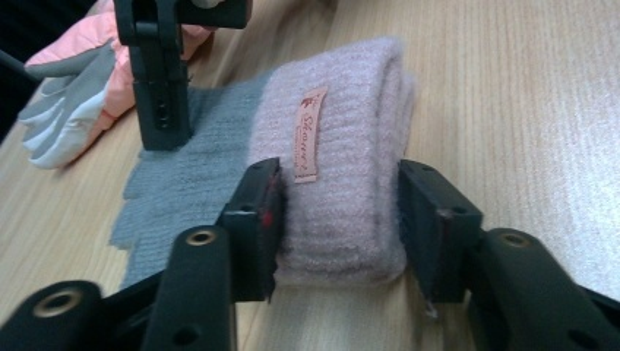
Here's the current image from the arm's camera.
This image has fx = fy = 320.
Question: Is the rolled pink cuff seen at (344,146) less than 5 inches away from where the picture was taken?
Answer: yes

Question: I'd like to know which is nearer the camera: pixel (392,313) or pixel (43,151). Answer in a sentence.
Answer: Of the two, pixel (392,313) and pixel (43,151), the one nearest the camera is pixel (392,313).

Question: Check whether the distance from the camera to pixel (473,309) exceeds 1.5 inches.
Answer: yes

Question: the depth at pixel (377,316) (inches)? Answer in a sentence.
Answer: The camera depth at pixel (377,316) is 3.9 inches.

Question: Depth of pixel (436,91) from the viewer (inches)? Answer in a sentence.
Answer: The camera's distance to pixel (436,91) comes out to 4.9 inches.

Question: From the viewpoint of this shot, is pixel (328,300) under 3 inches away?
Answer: no

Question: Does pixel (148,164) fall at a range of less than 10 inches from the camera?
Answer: yes

